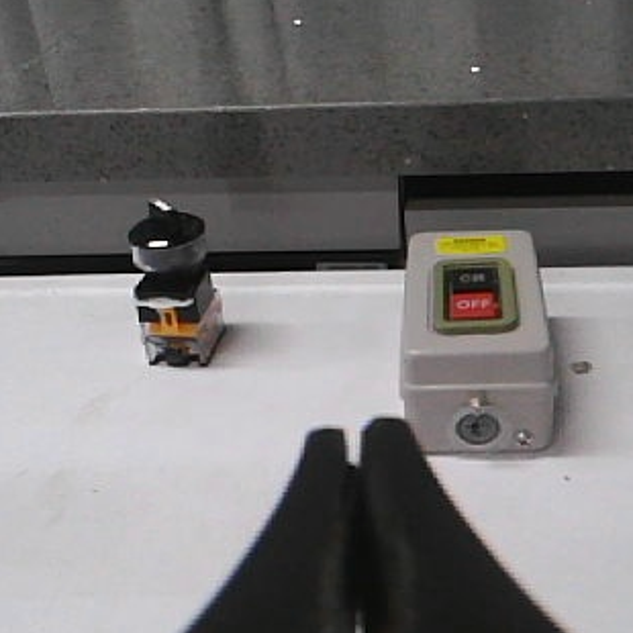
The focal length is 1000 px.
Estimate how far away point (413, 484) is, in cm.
9.5
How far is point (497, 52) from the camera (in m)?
0.555
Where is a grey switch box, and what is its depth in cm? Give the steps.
Pixel: (476, 344)
Edge pixels: (401, 342), (554, 342)
Apparent span = 554 − 401 = 153 px
Actual span ≈ 5.7 cm
Depth = focal length × actual span ÷ apparent span = 1000 × 5.7 ÷ 153 = 37.3 cm
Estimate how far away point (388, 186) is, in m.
0.521
